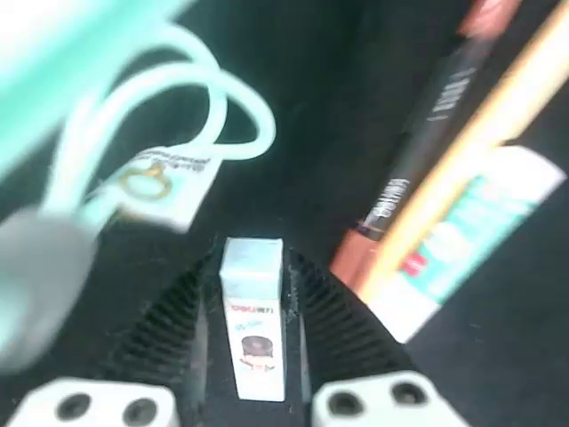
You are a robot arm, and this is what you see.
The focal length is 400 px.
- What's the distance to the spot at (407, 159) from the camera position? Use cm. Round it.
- 16cm
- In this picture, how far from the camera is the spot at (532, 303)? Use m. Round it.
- 0.18m
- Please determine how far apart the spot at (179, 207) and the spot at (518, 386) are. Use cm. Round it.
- 18cm
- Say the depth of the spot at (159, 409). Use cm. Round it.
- 7cm
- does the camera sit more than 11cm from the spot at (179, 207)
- yes
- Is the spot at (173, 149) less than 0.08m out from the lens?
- no
